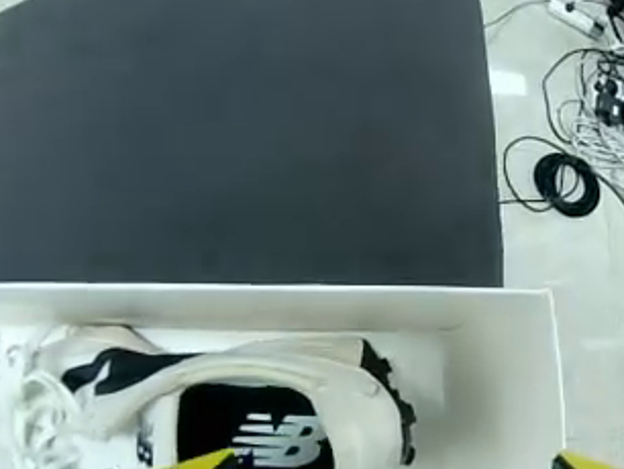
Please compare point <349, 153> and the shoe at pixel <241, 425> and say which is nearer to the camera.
The shoe at pixel <241, 425>.
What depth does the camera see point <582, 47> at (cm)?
119.4 cm.
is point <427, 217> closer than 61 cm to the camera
Yes.
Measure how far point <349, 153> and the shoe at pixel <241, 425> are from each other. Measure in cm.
18.2 cm.
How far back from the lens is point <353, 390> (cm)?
15.2 cm.
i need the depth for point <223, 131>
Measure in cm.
30.0 cm.
